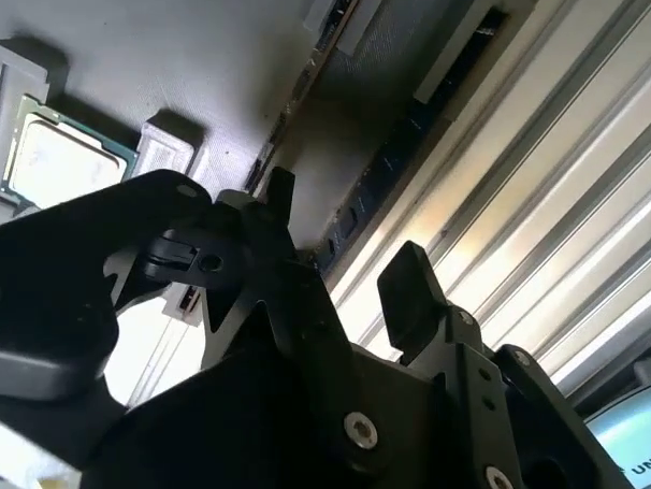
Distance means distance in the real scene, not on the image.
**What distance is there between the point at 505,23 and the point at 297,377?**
roughly 10.4cm

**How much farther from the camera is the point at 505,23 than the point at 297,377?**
roughly 3.8cm

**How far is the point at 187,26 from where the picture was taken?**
roughly 12.9cm

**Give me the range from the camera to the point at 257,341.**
roughly 8.3cm

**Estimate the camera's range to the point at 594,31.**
roughly 13.8cm

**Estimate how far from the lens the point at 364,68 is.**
roughly 13.5cm

